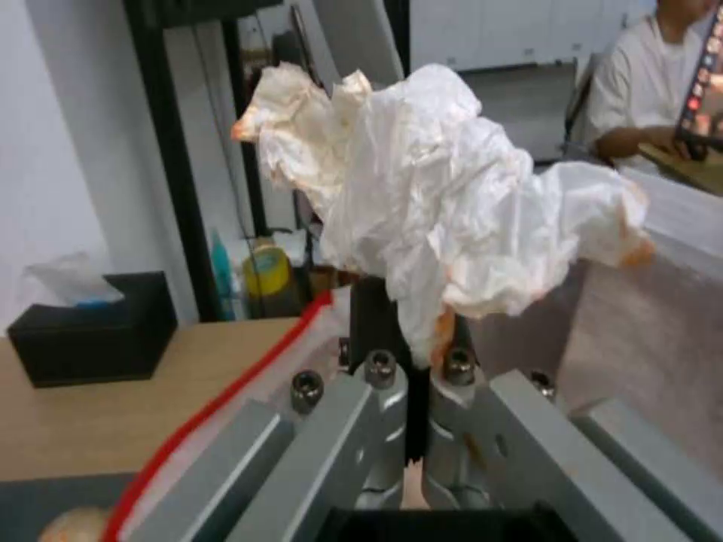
1. Which is the far one, the spot at pixel 93,486 or the spot at pixel 106,382?
the spot at pixel 106,382
2. What's nearer the camera in this picture, the spot at pixel 89,178 or the spot at pixel 660,306?
the spot at pixel 660,306
3. Could you tell me how far apart the spot at pixel 106,382 and the spot at pixel 600,114 really are?
approximately 192cm
4. What distance is the spot at pixel 600,114 from the camera at?
approximately 162cm
5. depth from camera for the spot at pixel 617,83
approximately 159cm
6. Tell me the distance from the viewpoint to the spot at pixel 606,150.
approximately 155cm
7. Estimate the distance that separates the spot at pixel 89,178 and the spot at pixel 617,83.
approximately 193cm
8. How far is the spot at pixel 660,306 from the spot at pixel 606,150?
approximately 159cm
